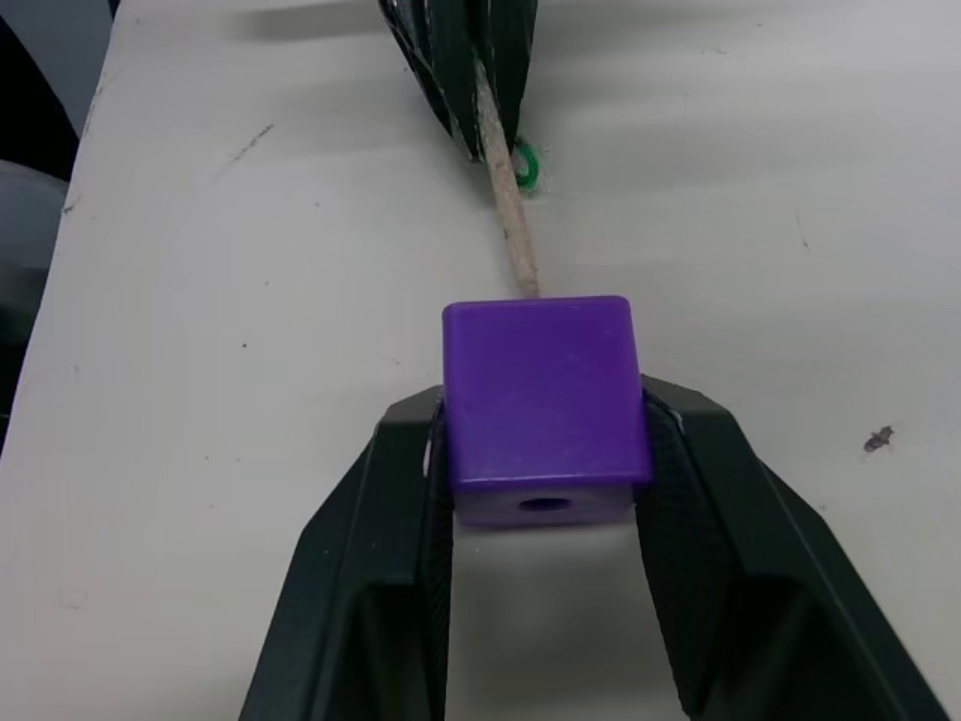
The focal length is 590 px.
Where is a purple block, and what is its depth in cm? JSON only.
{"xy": [542, 376], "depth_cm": 8.4}
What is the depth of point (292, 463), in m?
0.108
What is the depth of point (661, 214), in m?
0.135
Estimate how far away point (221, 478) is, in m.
0.107
